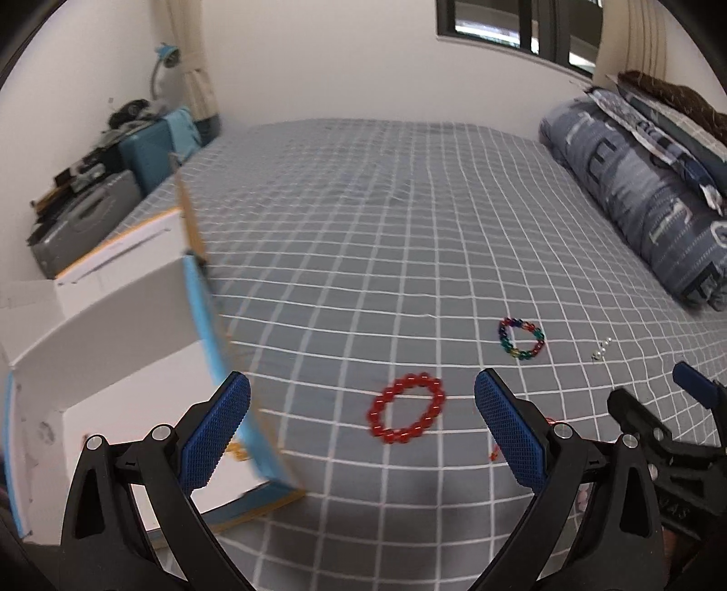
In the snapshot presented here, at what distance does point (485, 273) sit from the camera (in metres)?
0.400

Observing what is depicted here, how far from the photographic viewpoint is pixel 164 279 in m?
0.236

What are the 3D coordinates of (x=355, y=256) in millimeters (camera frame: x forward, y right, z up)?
(432, -9, 65)

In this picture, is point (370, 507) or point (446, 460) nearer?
point (370, 507)

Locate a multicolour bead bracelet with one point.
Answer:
(520, 338)

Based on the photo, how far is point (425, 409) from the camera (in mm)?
251

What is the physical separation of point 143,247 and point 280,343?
0.336 metres

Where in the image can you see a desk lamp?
(167, 54)

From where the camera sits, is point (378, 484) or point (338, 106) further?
point (338, 106)

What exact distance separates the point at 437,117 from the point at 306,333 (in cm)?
101.7

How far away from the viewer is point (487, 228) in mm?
504

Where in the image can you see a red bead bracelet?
(406, 408)

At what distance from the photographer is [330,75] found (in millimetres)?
832

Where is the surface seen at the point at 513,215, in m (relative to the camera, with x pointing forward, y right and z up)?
(0.547, 0.345, 0.188)

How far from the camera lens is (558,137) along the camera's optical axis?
0.705 meters

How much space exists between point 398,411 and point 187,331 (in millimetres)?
258

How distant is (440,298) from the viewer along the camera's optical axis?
0.362m

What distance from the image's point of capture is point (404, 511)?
18.5cm

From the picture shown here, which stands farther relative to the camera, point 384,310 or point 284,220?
point 284,220

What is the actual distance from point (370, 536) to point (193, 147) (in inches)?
52.48
